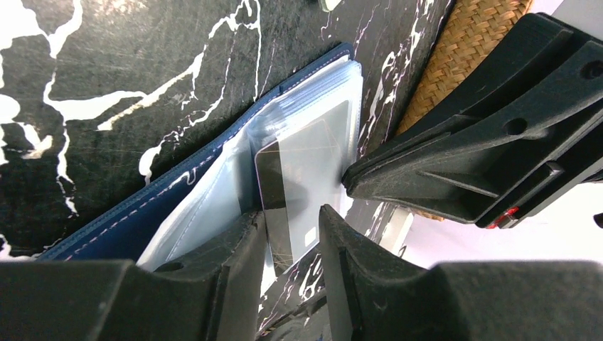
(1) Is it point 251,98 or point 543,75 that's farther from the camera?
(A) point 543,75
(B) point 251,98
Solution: (A)
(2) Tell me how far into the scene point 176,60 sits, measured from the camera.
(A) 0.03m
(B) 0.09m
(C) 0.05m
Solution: (B)
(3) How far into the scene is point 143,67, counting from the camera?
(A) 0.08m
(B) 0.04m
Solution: (A)
